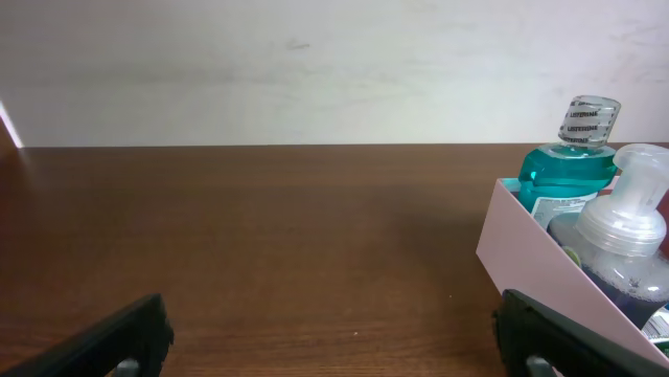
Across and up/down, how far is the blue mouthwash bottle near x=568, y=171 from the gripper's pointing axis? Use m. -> The in-plane displacement from the gripper axis to the blue mouthwash bottle near x=568, y=171 amounts to 0.190 m right and 0.036 m down.
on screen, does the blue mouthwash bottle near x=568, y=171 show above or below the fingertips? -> The blue mouthwash bottle near x=568, y=171 appears above the fingertips in the 2D image.
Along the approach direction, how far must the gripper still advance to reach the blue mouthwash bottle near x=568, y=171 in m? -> Looks like 0.183 m.
